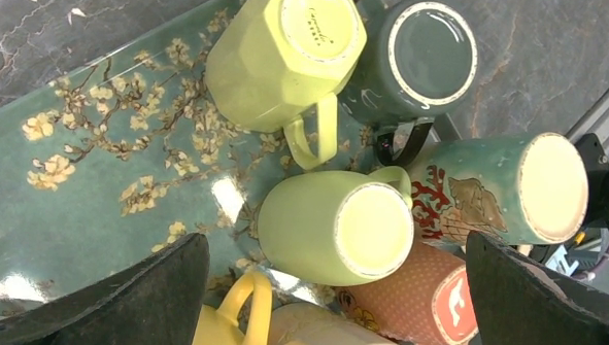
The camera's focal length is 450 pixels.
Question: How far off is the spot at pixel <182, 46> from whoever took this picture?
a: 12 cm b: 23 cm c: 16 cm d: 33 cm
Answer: d: 33 cm

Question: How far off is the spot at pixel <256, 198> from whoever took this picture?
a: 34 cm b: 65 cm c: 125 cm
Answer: a: 34 cm

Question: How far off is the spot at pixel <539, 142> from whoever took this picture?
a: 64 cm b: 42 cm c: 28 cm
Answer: c: 28 cm

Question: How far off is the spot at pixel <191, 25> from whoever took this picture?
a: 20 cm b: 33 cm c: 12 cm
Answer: b: 33 cm

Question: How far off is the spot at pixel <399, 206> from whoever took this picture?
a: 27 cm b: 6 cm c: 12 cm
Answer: a: 27 cm

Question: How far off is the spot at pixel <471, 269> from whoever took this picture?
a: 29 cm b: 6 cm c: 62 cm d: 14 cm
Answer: d: 14 cm

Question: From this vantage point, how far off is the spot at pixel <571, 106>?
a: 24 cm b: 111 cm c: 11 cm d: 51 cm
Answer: d: 51 cm

